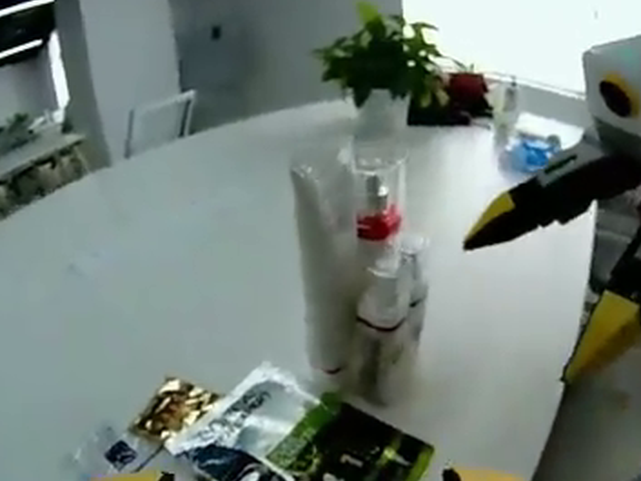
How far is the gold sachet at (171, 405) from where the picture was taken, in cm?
27
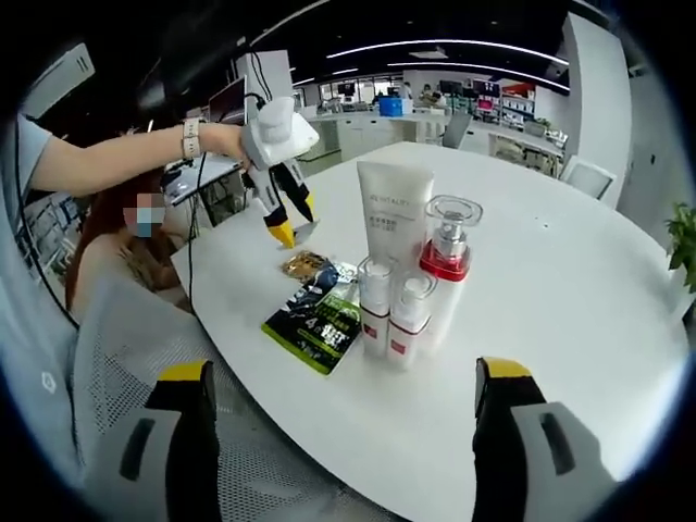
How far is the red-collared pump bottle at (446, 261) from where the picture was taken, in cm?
15
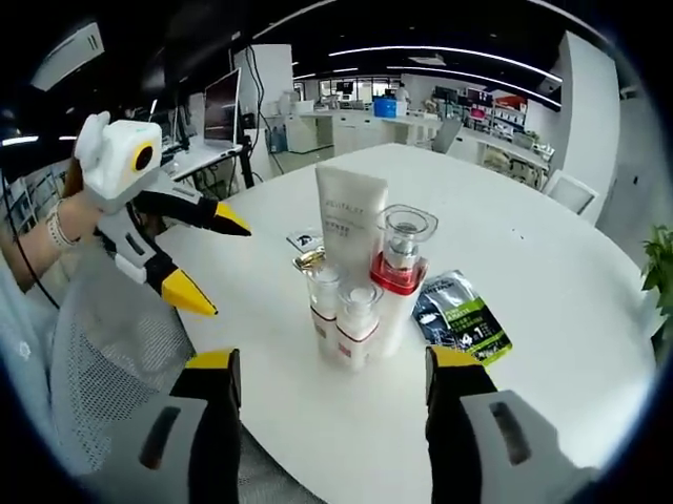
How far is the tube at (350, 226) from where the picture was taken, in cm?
16
